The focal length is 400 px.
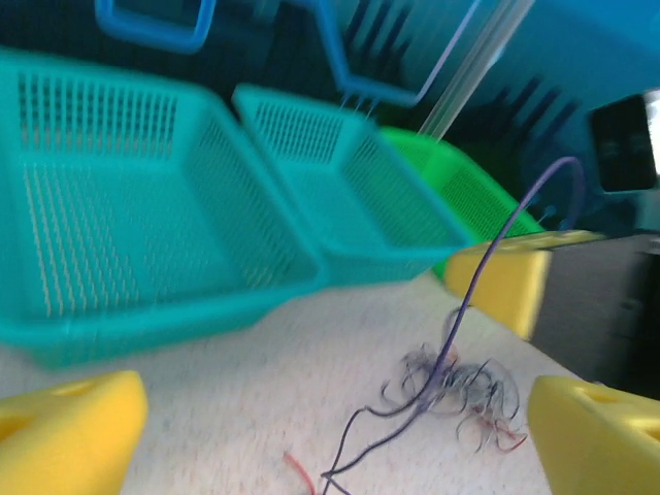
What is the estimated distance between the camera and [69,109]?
18.03 inches

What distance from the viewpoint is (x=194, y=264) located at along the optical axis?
1.467ft

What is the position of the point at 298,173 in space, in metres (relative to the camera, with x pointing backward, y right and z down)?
(-0.692, -0.054, -0.126)

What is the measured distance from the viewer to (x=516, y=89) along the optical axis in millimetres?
773

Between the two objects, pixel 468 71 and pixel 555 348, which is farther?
pixel 468 71

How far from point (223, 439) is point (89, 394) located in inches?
11.30

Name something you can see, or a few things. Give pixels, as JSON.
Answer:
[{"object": "purple cable", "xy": [479, 274]}]

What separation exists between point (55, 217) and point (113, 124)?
0.473 feet

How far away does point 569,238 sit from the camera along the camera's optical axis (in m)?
0.17

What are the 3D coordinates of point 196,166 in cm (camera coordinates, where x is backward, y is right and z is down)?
(-53.2, -17.7, -10.7)

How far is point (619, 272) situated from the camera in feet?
0.49

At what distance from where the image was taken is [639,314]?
15.3 cm

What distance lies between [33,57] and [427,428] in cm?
60.4

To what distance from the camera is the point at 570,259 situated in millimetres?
147

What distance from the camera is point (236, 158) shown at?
0.48 metres

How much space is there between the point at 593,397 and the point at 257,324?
14.97 inches

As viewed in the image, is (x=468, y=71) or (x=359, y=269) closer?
(x=359, y=269)

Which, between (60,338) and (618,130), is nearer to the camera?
(618,130)
